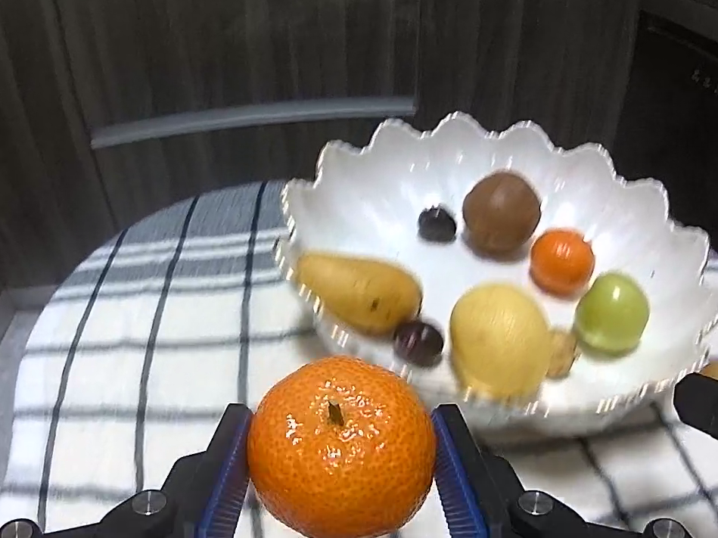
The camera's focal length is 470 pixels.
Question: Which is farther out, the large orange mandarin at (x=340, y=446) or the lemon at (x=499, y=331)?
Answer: lemon

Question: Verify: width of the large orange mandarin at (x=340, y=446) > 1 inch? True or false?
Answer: True.

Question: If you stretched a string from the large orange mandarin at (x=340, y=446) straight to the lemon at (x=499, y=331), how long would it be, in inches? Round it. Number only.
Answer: 6

